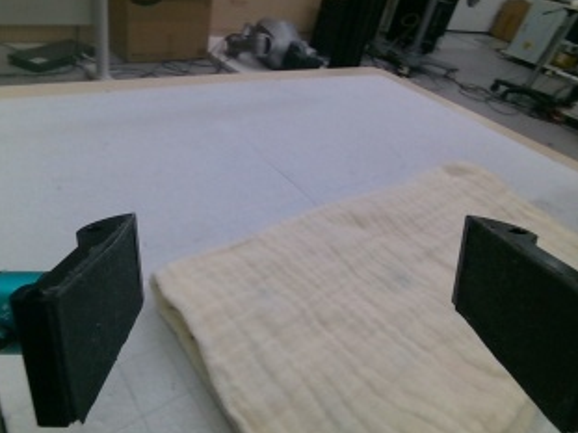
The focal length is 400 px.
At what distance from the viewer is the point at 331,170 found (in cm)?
32.7

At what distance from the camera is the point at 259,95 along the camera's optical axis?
423 mm

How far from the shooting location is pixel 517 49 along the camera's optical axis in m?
3.99

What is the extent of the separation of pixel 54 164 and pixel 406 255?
0.23 metres

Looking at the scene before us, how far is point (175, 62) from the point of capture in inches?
91.65

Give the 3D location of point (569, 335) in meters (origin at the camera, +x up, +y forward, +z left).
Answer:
(-0.019, 0.069, -0.045)

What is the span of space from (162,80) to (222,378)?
34.8 centimetres

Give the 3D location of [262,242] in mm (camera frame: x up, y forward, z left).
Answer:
(-14, 218, 14)

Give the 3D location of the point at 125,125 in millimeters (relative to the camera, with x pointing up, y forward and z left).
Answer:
(72, 311, 130)

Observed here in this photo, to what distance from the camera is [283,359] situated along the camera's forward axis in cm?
17.5

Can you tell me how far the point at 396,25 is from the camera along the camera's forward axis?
11.244 ft

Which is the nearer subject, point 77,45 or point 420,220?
point 420,220

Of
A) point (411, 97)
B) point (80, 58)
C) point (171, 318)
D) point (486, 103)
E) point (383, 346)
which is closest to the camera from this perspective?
point (171, 318)

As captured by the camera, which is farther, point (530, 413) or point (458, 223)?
point (458, 223)

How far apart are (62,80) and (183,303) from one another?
2.03 meters

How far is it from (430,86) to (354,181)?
3.04 m

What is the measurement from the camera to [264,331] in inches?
7.13

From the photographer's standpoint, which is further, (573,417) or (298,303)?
(298,303)

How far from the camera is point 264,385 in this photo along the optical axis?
16.4 centimetres

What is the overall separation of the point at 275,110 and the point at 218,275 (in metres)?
0.25

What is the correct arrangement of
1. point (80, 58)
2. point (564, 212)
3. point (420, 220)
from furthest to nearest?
point (80, 58) → point (564, 212) → point (420, 220)

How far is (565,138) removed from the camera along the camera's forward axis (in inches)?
110.14

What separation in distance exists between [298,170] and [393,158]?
4.09 inches
